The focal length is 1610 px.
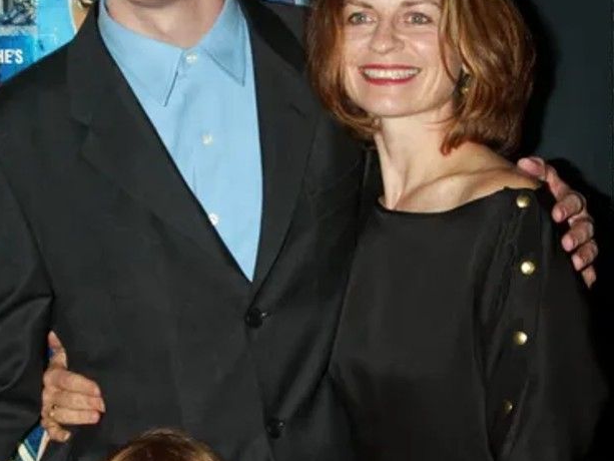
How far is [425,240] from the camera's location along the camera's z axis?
7.09 feet

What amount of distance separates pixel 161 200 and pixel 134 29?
0.29m

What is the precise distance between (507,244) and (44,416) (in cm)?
74

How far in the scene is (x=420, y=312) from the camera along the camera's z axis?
2.16 meters

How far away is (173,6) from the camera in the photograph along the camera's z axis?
2356 mm

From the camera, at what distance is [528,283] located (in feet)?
6.75

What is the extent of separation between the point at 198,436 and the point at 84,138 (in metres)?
0.46

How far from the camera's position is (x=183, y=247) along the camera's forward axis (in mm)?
2262

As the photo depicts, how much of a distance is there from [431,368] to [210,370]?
12.6 inches

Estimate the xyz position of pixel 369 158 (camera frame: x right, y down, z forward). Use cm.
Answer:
(9, -10, 235)

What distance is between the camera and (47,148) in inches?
91.7

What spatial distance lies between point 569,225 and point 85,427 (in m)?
0.75

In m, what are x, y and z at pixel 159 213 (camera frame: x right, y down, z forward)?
(-0.21, -0.02, 2.26)

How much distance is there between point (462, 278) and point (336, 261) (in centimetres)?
23

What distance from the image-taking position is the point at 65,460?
7.81 feet

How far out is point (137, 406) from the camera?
2292 millimetres

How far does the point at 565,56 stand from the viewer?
136 inches

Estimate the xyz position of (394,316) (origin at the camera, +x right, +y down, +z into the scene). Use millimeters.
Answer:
(115, 115, 2182)
